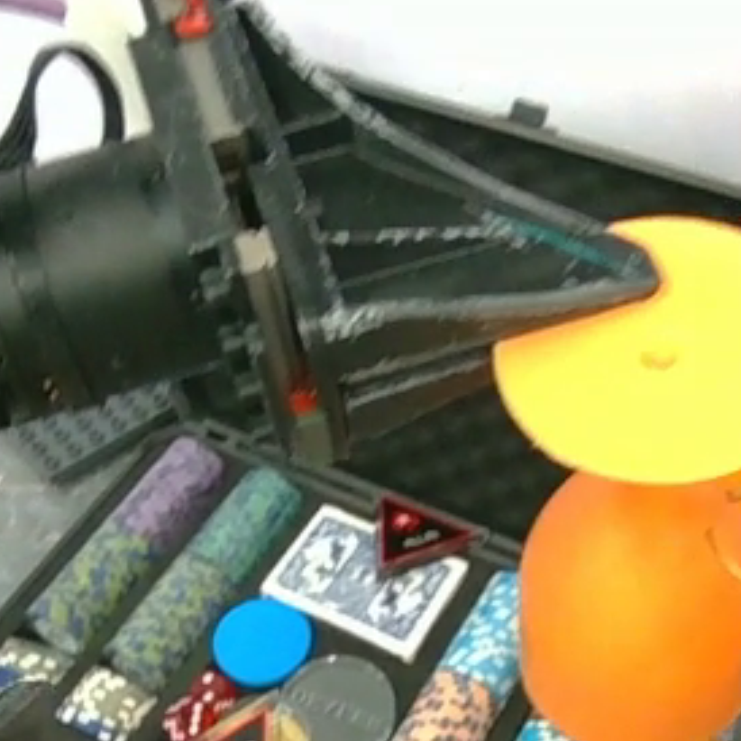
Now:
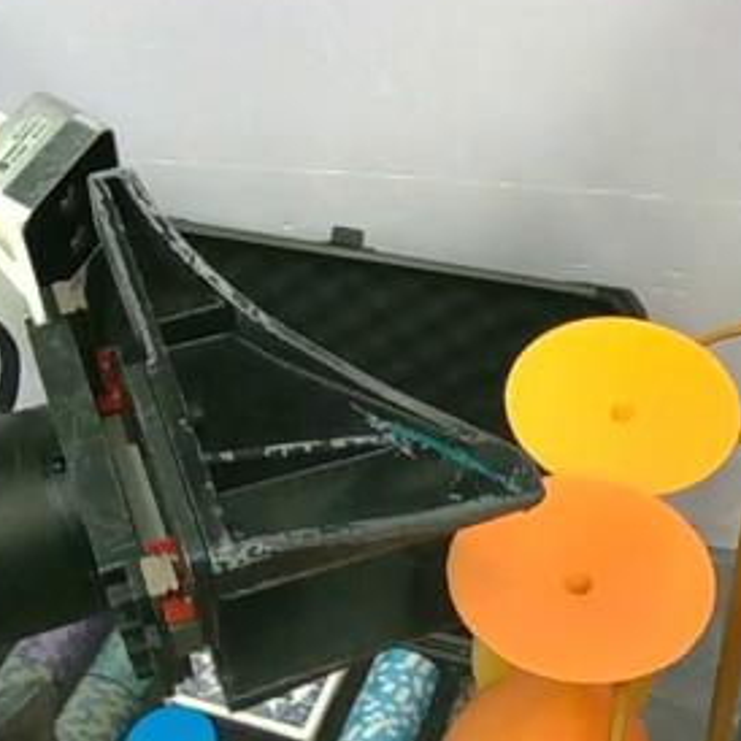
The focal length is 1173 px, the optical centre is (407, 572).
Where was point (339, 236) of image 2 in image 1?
[519, 111]
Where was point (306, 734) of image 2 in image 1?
[408, 650]
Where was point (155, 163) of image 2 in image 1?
[329, 5]
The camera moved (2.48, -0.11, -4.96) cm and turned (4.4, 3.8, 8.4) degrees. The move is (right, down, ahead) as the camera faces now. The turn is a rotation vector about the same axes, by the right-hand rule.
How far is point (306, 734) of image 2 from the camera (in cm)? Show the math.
Same point in image 1: (408, 650)
Lens distortion: small
With the camera's turn undone = (408, 650) rotated by (-4.4, -3.8, -8.4) degrees = (348, 746)
Disparity in x = 348 - 306 = 42 px
Pixels from centre = 348 - 407 = -59 px
Depth = (focal length × move right - pixels from centre × move ahead) / disparity = (1173 × 2.48 - (-59) × (-4.96)) / 42 = (2909.04 - 292.64) / 42 = 2616.4 / 42 = 62.3 cm
